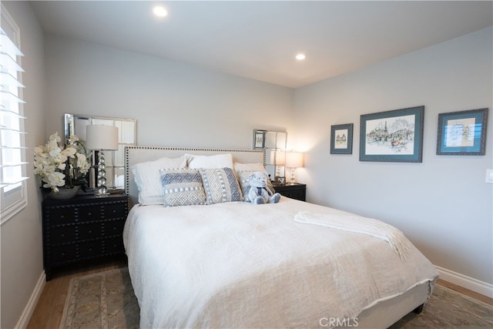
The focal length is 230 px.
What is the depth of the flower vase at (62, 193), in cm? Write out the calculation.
Opposite edges: (47, 194), (79, 190)
Real size ≈ 31.1 cm
Size in pixels = √((79 − 47)² + (194 − 190)²) = 32 px
Depth = focal length × real size ÷ size in pixels = 230 × 31.1 ÷ 32 = 223.5 cm
